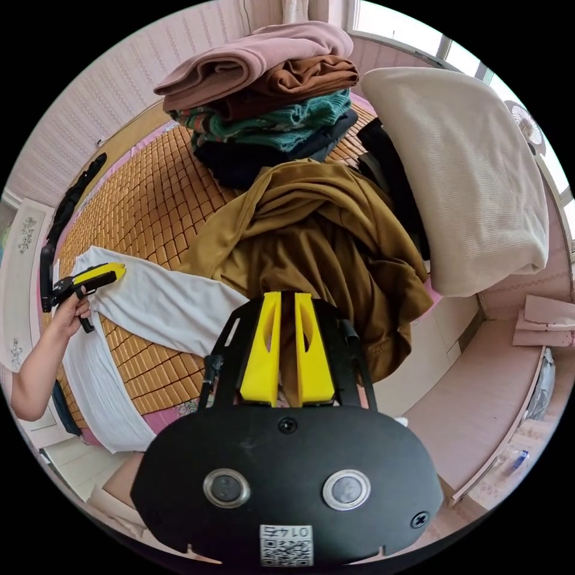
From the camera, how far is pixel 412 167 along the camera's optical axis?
4.98 inches

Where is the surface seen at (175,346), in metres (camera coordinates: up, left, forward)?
(-0.089, 0.190, 0.232)

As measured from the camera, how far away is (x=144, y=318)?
23.7cm

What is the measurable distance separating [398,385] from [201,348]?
1080 mm

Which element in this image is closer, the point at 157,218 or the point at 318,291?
the point at 318,291

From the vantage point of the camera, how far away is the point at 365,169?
0.250 metres

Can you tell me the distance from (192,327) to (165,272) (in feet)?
0.355

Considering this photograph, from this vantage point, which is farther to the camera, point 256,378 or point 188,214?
point 188,214

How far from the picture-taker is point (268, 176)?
176 millimetres

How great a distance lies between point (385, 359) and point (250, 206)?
253 mm

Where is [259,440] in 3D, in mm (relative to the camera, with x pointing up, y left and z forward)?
(-45, 9, 39)

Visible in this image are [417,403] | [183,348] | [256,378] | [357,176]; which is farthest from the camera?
[417,403]

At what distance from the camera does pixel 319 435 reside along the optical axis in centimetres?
4.0

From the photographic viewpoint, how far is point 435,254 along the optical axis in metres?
0.148

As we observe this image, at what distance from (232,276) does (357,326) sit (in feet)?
0.603

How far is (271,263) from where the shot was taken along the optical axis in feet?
0.681

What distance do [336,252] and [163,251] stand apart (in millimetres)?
303

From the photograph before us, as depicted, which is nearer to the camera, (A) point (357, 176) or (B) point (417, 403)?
(A) point (357, 176)

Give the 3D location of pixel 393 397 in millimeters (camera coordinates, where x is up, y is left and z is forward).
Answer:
(-637, -635, 787)

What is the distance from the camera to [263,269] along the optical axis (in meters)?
0.220

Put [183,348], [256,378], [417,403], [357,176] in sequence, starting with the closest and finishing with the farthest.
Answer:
[256,378] → [357,176] → [183,348] → [417,403]

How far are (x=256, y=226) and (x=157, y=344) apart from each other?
268 millimetres

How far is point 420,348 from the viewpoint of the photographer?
0.812 meters
